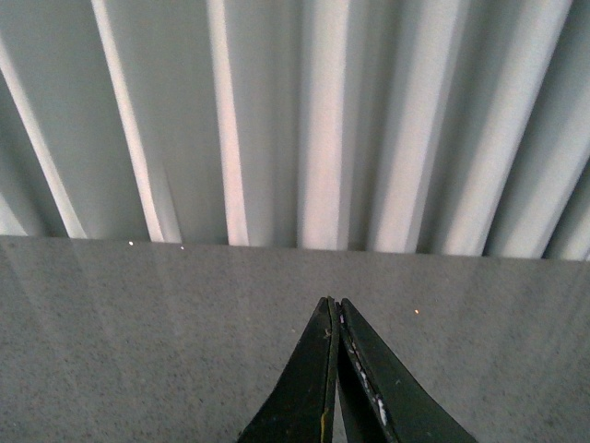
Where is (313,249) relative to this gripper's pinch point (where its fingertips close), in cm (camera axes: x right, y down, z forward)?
(2.1, 1.5, 47.5)

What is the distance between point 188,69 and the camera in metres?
0.46

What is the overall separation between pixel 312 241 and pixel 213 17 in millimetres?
327

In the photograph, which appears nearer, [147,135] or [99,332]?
[99,332]

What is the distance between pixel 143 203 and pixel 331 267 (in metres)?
0.29

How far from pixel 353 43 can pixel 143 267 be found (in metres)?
0.41

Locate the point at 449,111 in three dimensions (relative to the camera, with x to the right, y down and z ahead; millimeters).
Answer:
(197, -146, 466)

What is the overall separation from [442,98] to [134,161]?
405mm

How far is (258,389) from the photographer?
0.36m

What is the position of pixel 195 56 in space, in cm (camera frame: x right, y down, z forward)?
(-12.2, -20.8, 44.9)

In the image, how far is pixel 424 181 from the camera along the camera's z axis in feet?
1.64

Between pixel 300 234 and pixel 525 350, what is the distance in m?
0.33

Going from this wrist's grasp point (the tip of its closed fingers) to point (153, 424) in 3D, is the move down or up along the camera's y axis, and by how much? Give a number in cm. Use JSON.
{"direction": "down", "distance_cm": 15.8}

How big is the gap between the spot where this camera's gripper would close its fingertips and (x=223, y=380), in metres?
0.31

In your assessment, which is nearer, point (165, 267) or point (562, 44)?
point (562, 44)

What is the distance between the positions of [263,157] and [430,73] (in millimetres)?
233

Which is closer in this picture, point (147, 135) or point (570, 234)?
point (147, 135)

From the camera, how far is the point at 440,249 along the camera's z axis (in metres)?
0.58

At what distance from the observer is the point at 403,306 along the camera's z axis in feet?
1.52

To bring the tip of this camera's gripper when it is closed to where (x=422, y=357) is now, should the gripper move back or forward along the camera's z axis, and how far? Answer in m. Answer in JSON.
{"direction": "forward", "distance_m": 0.296}

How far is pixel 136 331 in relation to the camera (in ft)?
1.40

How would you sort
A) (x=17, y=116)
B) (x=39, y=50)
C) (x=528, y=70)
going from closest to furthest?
(x=528, y=70), (x=39, y=50), (x=17, y=116)

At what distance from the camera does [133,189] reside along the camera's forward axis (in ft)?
1.88

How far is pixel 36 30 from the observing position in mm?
426

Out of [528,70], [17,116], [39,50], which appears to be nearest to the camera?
[528,70]

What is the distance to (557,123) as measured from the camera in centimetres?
44.8

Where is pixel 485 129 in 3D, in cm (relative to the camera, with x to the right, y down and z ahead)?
(23.8, -12.1, 45.7)
